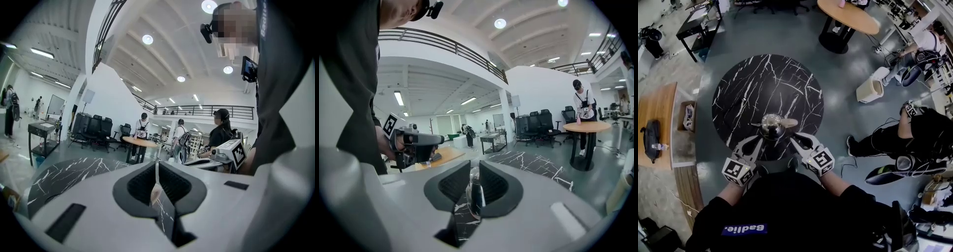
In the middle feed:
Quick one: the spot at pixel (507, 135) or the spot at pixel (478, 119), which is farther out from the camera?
spot at pixel (478, 119)

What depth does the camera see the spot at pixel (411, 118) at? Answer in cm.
491

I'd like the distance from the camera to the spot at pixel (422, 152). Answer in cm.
20

